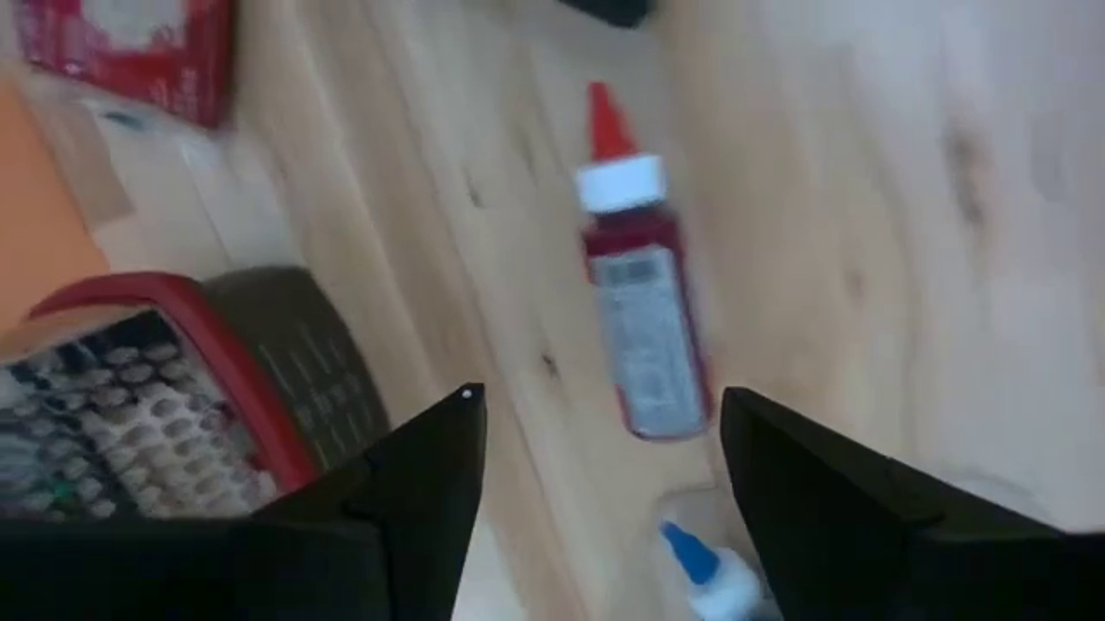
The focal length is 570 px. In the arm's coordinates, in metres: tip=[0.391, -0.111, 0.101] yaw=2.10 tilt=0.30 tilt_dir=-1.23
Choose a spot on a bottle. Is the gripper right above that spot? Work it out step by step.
Bottle: at (639, 333)
Where the gripper would land: (655, 301)
Gap right in the picture ~ -0.004 m
Gap up in the picture ~ -0.011 m
Picture right, in the arm's axes = (cos(yaw), sin(yaw)) = (cos(2.10), sin(2.10)) = (-0.505, 0.863)
Picture up, in the arm's axes = (-sin(yaw), cos(yaw)) = (-0.863, -0.505)
Move = gap right * picture right + gap up * picture up = -0.004 * (-0.505, 0.863) + (-0.011) * (-0.863, -0.505) = (0.012, 0.002) m
Target = tip + move = (0.391, -0.111) + (0.012, 0.002) = (0.403, -0.109) m
Length of the move = sqrt(0.012**2 + 0.002**2) = 0.012 m
Lined up (within 0.02 m)? 0.012 < 0.02, so yes
